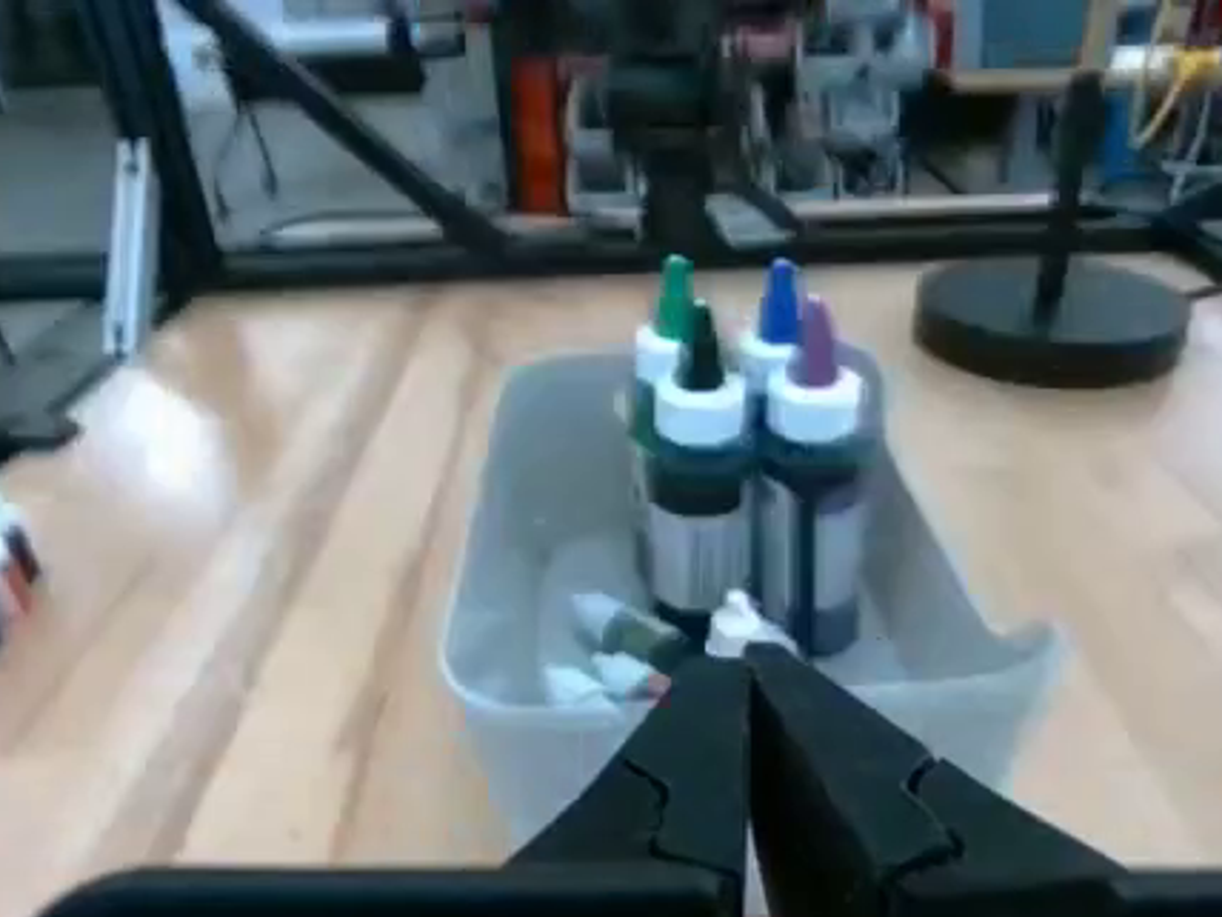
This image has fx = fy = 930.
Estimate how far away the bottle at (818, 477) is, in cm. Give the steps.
True size: about 3.1 cm
Edges: (759, 473), (862, 480)
Size in the image = sqrt((862 - 759)^2 + (480 - 473)^2) = 103 px
Distance from the camera = focal length * true size / size in the image = 930 * 3.1 / 103 = 28.0 cm
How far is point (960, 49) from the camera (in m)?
2.10
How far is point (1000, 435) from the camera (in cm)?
46.3
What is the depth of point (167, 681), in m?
0.33
